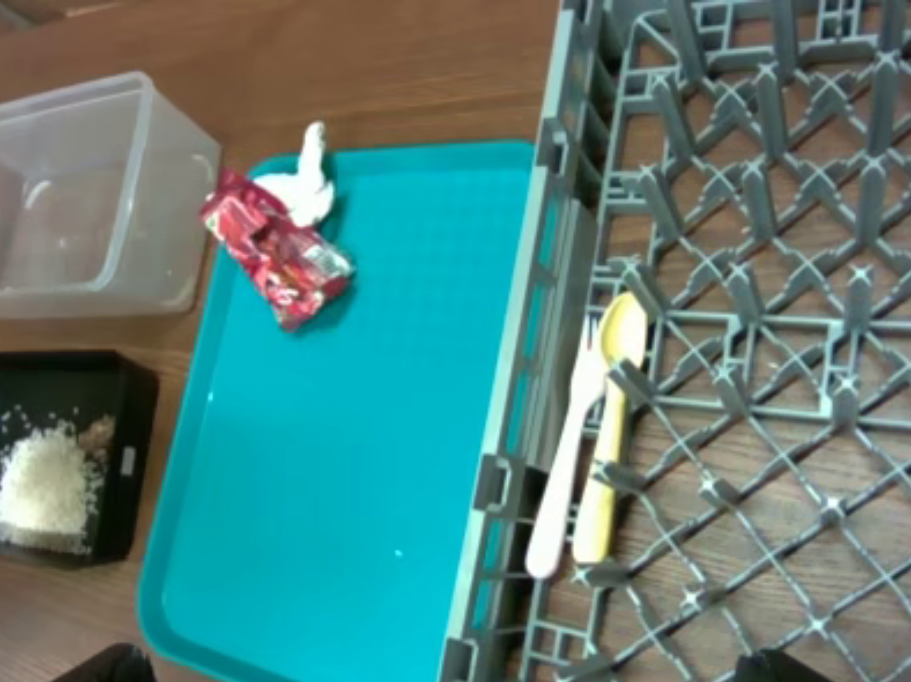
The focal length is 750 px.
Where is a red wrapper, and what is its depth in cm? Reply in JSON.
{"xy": [297, 267], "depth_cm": 55.5}
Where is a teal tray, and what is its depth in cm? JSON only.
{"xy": [306, 532], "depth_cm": 55.2}
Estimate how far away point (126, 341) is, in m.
0.69
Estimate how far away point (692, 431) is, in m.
0.41
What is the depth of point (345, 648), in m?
0.52
